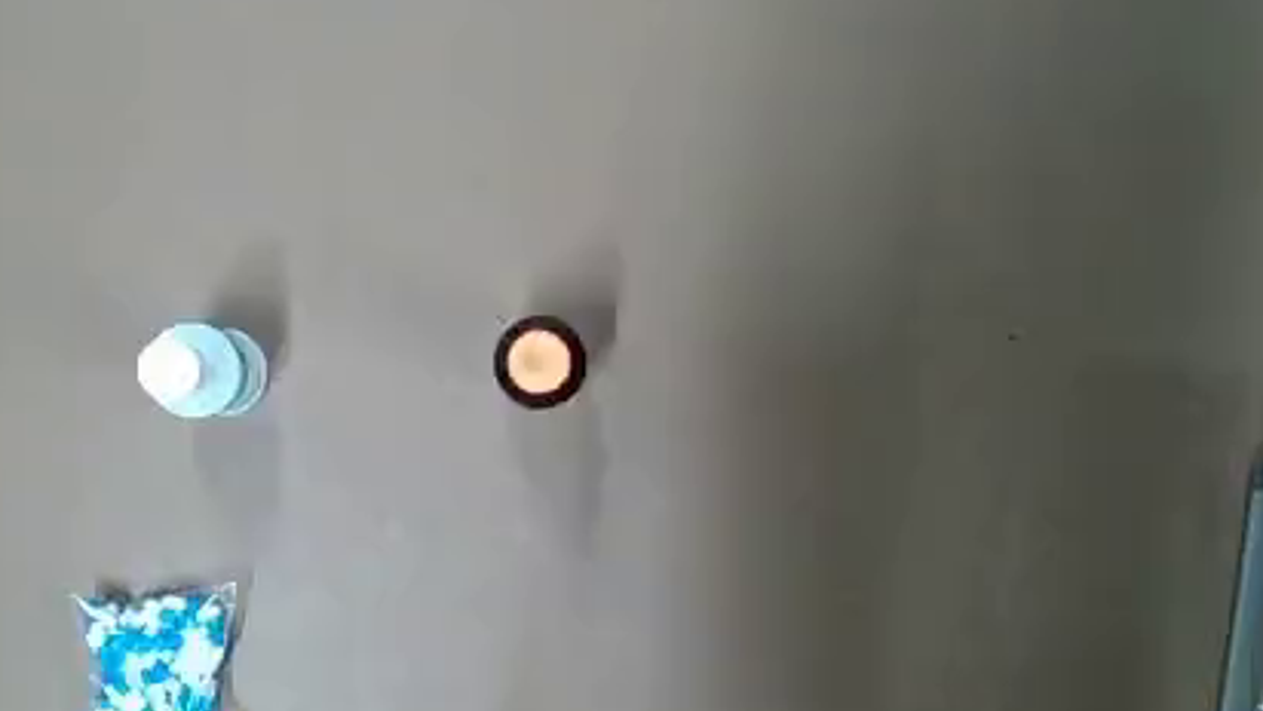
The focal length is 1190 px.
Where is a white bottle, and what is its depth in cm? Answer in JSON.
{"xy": [197, 369], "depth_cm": 54.9}
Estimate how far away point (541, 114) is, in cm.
63.0
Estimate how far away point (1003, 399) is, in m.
0.640
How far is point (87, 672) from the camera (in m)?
0.654
